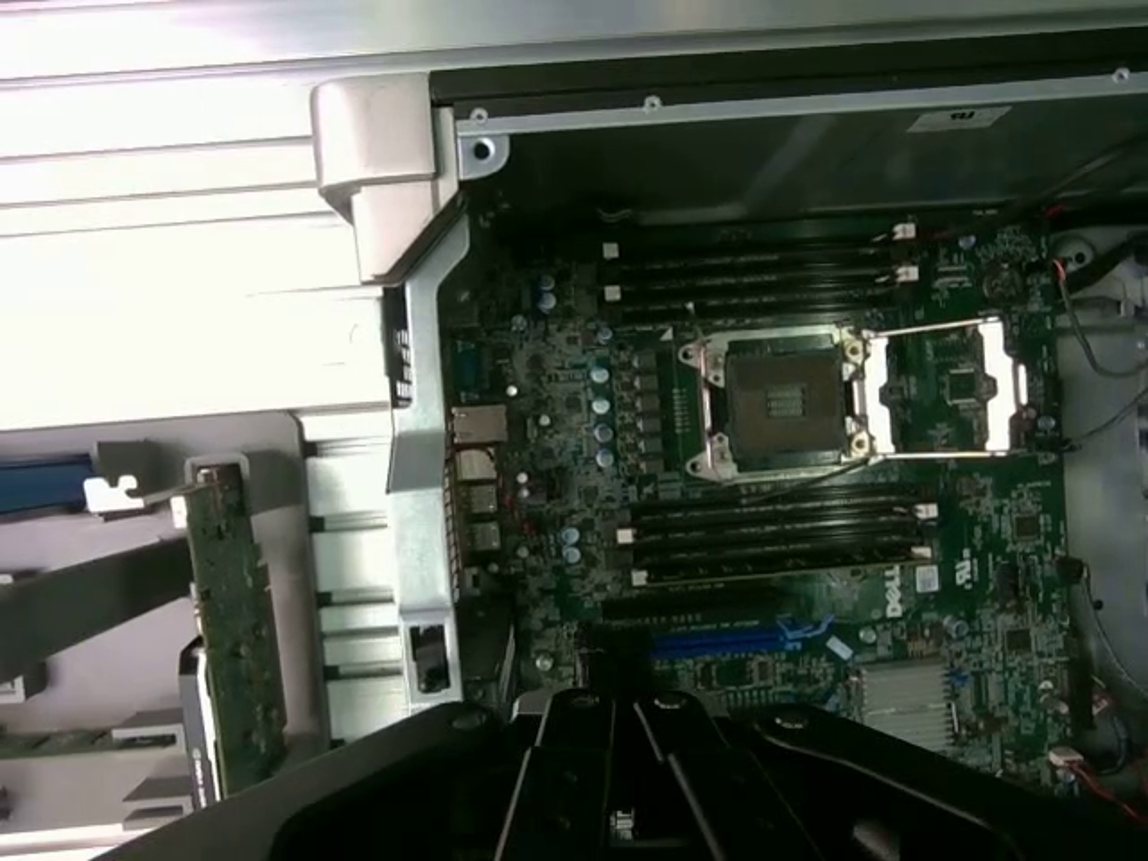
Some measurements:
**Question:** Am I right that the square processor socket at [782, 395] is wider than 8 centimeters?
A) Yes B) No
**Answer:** B

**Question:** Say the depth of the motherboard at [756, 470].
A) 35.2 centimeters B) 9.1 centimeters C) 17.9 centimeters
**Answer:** A

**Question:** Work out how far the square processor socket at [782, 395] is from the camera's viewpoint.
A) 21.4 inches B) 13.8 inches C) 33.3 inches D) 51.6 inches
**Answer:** B

